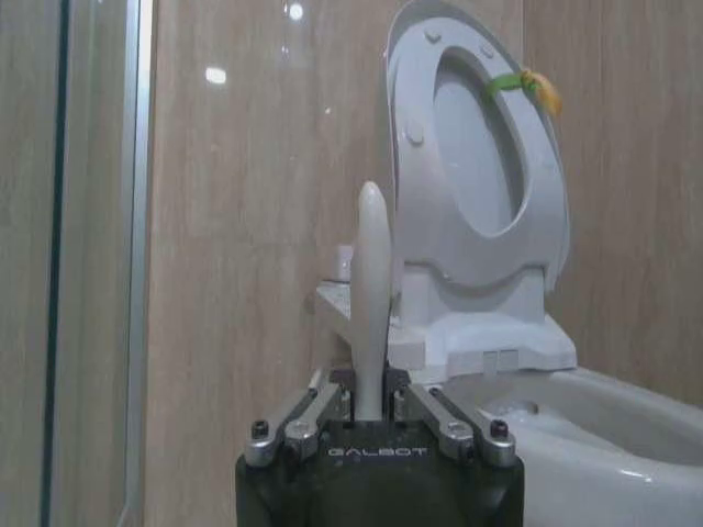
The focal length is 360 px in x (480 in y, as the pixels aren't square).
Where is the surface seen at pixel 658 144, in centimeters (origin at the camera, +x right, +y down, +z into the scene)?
(72.2, -21.4, 83.5)

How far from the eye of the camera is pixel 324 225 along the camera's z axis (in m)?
0.900

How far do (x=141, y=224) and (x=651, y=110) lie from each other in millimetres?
1185

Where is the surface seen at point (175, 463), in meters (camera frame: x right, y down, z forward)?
(-0.384, 0.321, 0.756)

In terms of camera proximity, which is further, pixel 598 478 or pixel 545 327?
pixel 545 327

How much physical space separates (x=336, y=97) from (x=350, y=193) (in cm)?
19.2

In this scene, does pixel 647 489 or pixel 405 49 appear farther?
pixel 405 49

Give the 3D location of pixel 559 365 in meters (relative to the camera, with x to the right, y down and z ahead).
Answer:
(0.375, 0.138, 0.644)

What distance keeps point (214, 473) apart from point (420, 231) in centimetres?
60.8

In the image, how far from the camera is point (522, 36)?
1.217 meters

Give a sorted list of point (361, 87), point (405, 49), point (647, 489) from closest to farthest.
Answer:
point (647, 489) → point (405, 49) → point (361, 87)

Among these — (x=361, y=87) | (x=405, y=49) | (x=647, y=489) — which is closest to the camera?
(x=647, y=489)

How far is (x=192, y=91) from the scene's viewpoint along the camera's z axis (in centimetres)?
78.8

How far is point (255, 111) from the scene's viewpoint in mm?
841

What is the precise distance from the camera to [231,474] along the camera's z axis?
80.0cm

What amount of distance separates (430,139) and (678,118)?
0.645 meters

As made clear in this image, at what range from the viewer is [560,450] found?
1.146 feet

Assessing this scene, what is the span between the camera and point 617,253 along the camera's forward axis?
912mm

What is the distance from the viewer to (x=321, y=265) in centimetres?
89.4

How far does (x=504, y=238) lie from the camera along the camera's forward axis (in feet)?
2.166

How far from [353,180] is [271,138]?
218mm

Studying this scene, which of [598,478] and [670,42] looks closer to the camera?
[598,478]

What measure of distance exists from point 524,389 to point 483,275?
0.567 feet
